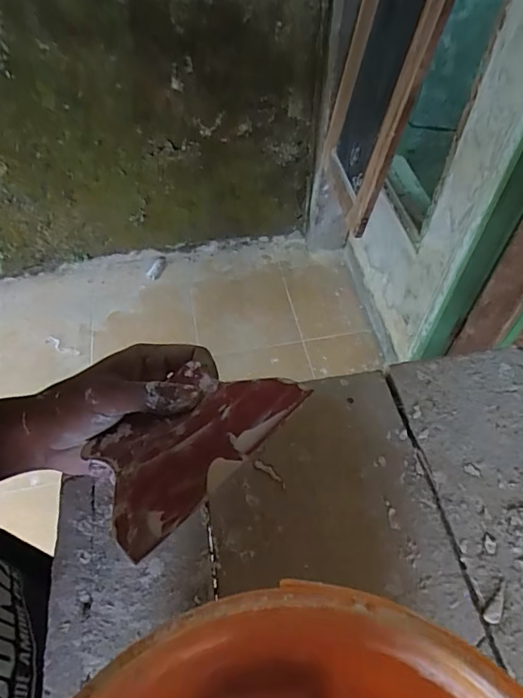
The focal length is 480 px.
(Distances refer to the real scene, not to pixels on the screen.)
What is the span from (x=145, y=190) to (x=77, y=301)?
1.583 feet

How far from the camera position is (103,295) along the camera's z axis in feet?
5.873

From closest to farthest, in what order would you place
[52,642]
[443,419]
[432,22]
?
[52,642], [443,419], [432,22]

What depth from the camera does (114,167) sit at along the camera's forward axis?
4.945 ft

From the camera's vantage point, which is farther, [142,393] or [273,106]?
[273,106]

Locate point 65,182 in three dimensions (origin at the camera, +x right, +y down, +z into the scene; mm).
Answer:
(-628, -536, 1526)

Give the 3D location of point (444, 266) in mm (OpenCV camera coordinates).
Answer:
(507, -229, 1319)

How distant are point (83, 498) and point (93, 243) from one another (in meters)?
1.597

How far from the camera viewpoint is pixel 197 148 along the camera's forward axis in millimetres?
1509

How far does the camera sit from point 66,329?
1.720 metres

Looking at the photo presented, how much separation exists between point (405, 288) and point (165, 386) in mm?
1353

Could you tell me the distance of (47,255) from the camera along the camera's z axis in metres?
1.747

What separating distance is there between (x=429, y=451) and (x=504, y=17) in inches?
40.67

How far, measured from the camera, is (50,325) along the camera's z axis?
173.5cm

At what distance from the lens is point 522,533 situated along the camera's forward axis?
0.304 metres

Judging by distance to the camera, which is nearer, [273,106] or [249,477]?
[249,477]

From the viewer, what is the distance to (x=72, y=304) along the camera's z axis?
1.753 metres

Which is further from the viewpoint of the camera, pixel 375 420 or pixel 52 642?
pixel 375 420

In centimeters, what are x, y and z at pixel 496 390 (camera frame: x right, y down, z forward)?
(18.1, 3.2, 36.6)

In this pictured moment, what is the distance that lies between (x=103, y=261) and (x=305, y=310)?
798mm

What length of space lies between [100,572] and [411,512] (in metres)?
0.203

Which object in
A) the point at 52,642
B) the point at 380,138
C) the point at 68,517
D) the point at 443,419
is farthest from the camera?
the point at 380,138

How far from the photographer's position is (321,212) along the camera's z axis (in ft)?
5.970
